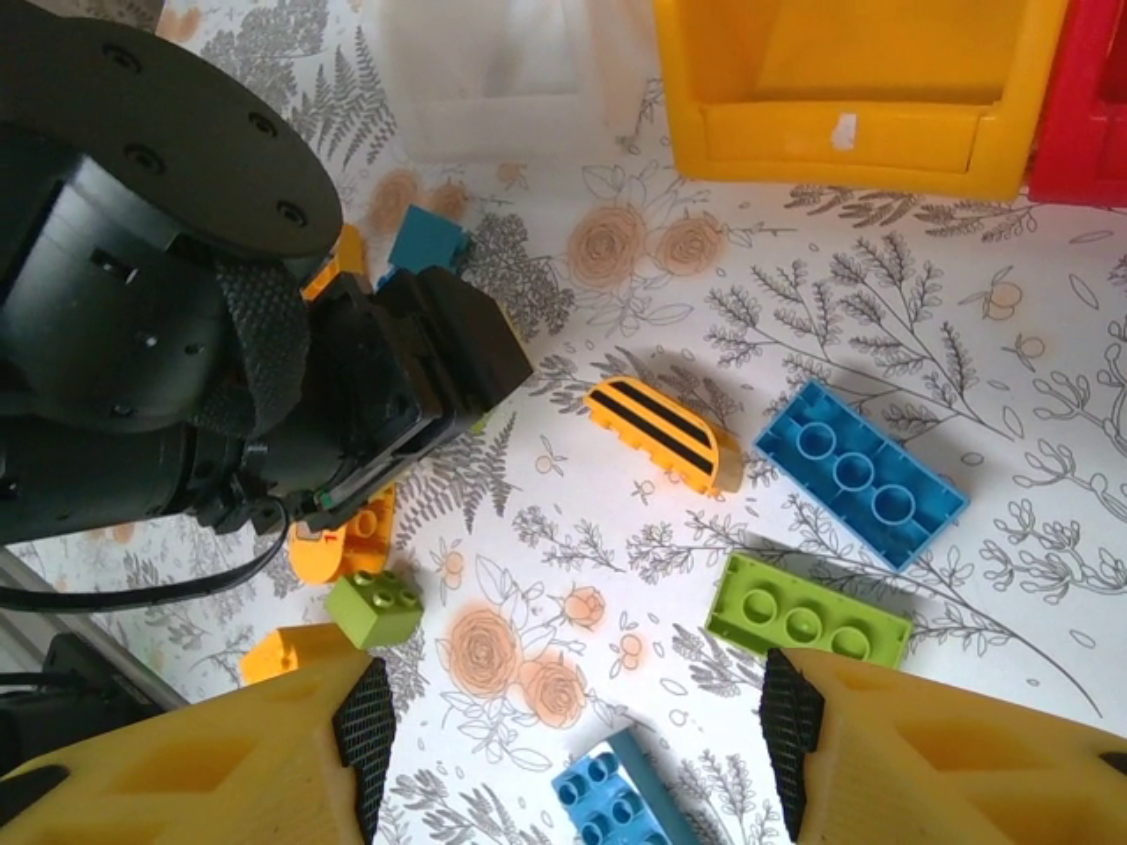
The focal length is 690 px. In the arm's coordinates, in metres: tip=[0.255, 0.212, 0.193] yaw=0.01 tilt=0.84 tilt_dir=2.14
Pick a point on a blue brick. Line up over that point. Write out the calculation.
Blue brick: at (428, 242)
Going straight down, the gripper lands at: (822, 624)
Offset right in the picture ≈ -0.167 m
Offset up in the picture ≈ 0.185 m
Picture right, in the arm's axes = (cos(yaw), sin(yaw)) = (cos(0.01), sin(0.01)) = (1.000, 0.010)
Picture up, in the arm's axes = (-sin(yaw), cos(yaw)) = (-0.010, 1.000)
Move = offset right * picture right + offset up * picture up = -0.167 * (1.000, 0.010) + 0.185 * (-0.010, 1.000) = (-0.169, 0.183) m
Target = tip + move = (0.255, 0.212) + (-0.169, 0.183) = (0.086, 0.395) m
Length of the move = sqrt((-0.169)^2 + 0.183^2) = 0.249 m
Lined up before the move (within 0.02 m)? 0.249 >= 0.02, so no
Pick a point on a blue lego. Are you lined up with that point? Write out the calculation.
Blue lego: at (893, 502)
Going straight down, the gripper lands at: (822, 624)
Offset right in the picture ≈ 0.028 m
Offset up in the picture ≈ 0.039 m
Picture right, in the arm's axes = (cos(yaw), sin(yaw)) = (cos(0.01), sin(0.01)) = (1.000, 0.010)
Picture up, in the arm's axes = (-sin(yaw), cos(yaw)) = (-0.010, 1.000)
Move = offset right * picture right + offset up * picture up = 0.028 * (1.000, 0.010) + 0.039 * (-0.010, 1.000) = (0.028, 0.039) m
Target = tip + move = (0.255, 0.212) + (0.028, 0.039) = (0.283, 0.251) m
Length of the move = sqrt(0.028^2 + 0.039^2) = 0.048 m
Lined up (within 0.02 m)? 0.048 >= 0.02, so no
